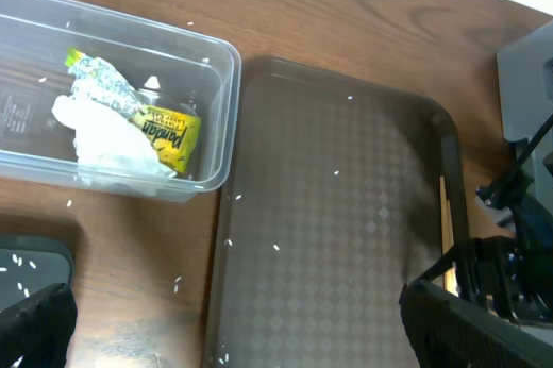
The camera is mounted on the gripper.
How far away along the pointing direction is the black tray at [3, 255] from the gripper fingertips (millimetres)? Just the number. 154
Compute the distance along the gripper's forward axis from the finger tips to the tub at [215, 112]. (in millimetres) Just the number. 240
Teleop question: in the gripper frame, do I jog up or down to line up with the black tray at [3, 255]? down
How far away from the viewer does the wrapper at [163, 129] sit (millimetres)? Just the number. 342
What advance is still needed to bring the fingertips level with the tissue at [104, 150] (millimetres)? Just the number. 204
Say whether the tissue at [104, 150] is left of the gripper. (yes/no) yes
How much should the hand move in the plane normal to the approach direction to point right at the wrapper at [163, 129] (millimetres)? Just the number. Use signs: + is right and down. (-75, 36)
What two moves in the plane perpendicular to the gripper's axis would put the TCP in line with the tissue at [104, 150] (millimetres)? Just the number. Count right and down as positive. (-115, 37)
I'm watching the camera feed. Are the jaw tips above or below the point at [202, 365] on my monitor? above
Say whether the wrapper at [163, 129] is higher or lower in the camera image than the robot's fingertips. higher
